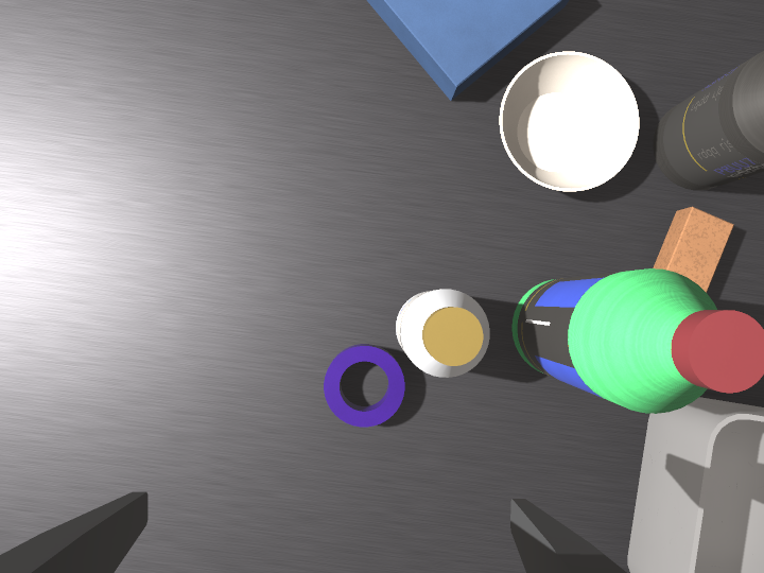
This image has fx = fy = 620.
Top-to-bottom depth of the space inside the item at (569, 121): 2.6 centimetres
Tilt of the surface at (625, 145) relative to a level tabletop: 65°
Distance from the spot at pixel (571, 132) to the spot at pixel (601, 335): 19.6 centimetres
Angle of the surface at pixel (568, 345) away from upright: 0°
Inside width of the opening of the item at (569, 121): 8.6 centimetres
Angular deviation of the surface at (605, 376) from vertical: 27°
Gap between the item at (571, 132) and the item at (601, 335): 5.4 centimetres
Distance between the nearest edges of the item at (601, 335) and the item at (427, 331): 2.9 centimetres
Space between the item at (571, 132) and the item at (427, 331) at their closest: 8.7 centimetres
